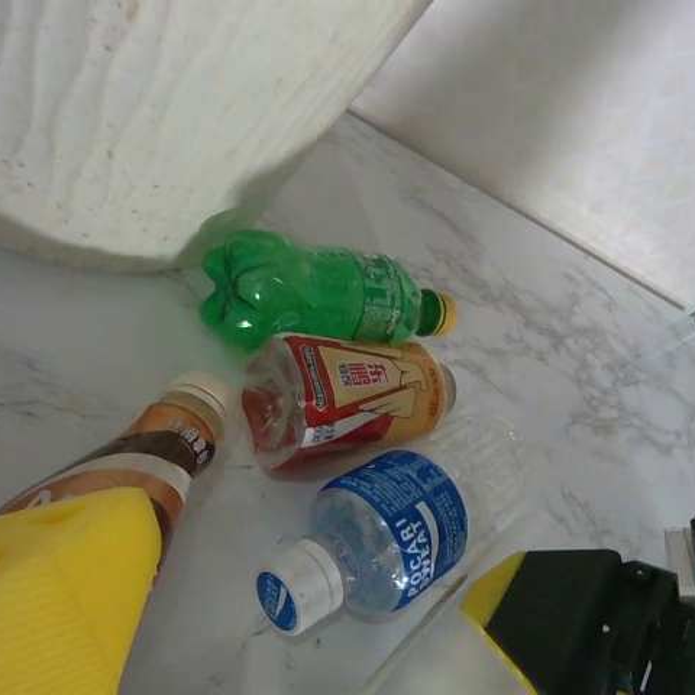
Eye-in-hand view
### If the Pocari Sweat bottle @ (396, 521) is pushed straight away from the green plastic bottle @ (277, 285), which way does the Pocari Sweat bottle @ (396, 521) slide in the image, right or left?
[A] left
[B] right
B

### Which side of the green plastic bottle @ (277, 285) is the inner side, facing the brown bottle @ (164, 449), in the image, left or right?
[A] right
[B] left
B

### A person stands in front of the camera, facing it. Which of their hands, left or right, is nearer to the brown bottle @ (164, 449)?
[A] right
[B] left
A

